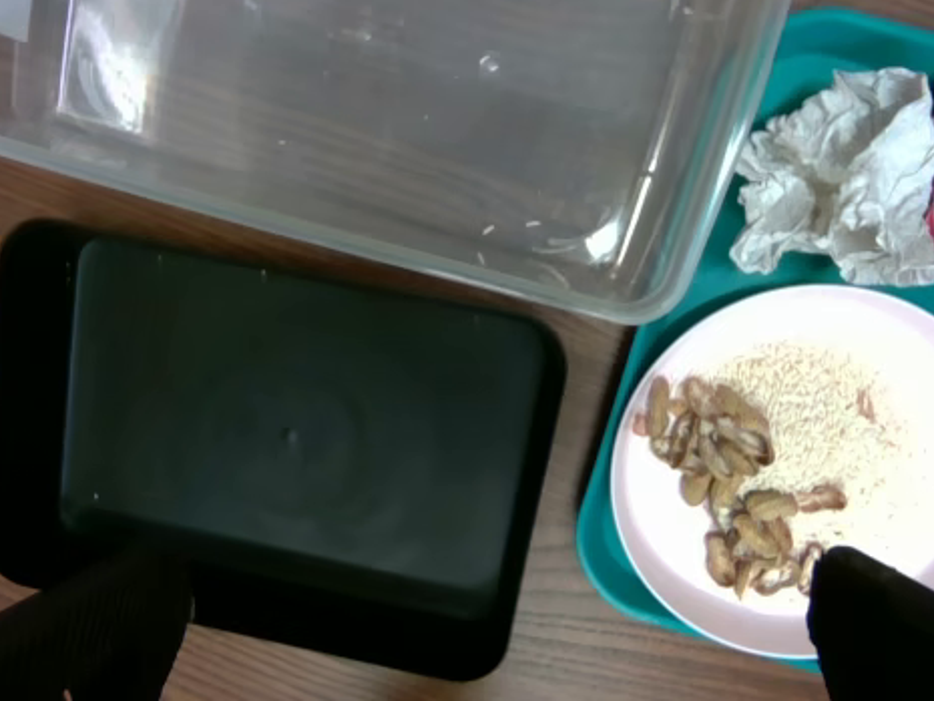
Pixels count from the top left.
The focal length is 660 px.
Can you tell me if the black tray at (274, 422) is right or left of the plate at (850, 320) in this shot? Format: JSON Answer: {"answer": "left"}
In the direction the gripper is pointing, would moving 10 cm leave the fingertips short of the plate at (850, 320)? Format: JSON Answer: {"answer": true}
